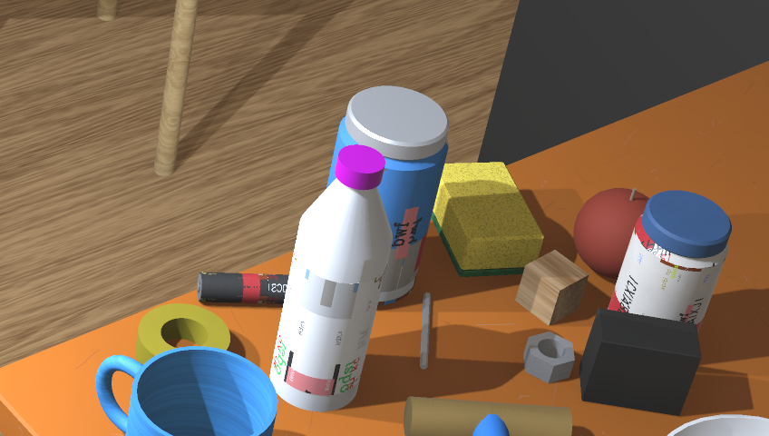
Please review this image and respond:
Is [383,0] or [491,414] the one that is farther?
[383,0]

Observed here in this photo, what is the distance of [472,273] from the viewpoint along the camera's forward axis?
1417 millimetres

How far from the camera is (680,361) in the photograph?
130.6cm

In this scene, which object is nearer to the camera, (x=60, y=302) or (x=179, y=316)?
(x=179, y=316)

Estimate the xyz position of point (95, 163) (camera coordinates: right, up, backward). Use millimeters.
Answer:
(-384, 72, -2531)

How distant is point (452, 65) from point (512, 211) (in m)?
1.474

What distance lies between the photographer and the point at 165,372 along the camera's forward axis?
1179mm

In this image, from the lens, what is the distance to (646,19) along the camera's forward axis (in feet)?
7.761

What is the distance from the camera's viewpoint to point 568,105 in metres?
2.513

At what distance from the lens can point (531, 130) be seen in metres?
2.578

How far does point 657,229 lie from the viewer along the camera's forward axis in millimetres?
1315

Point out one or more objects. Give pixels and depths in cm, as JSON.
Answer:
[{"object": "battery", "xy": [241, 288], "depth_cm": 133.4}, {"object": "sponge", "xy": [484, 221], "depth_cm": 141.6}]

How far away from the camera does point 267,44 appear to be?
2.839 meters

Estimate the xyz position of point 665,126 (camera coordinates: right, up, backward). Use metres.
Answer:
(0.241, 0.078, -1.635)

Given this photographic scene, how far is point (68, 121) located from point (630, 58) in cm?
77.0

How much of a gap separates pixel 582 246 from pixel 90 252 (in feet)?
3.567

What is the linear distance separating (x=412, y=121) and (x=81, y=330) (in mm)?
1054
